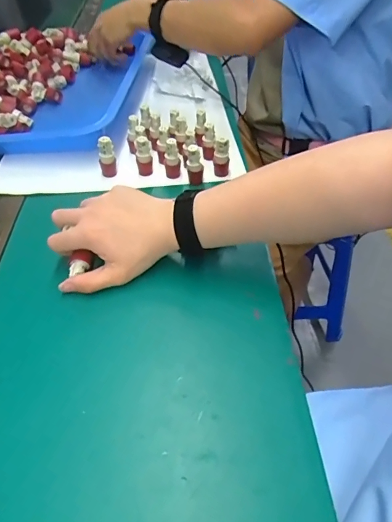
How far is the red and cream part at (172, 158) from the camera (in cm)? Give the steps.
Edge pixels: (172, 138), (172, 179)
True span: about 5.6 cm
Apparent span = 179 - 138 = 41 px
Focal length: about 400 px
Distance from the camera = focal length * true span / apparent span = 400 * 5.6 / 41 = 54.6 cm
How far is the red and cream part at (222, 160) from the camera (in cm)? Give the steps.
Edge pixels: (221, 137), (221, 177)
True span: about 5.5 cm
Apparent span = 177 - 137 = 40 px
Distance from the camera = focal length * true span / apparent span = 400 * 5.5 / 40 = 55.0 cm
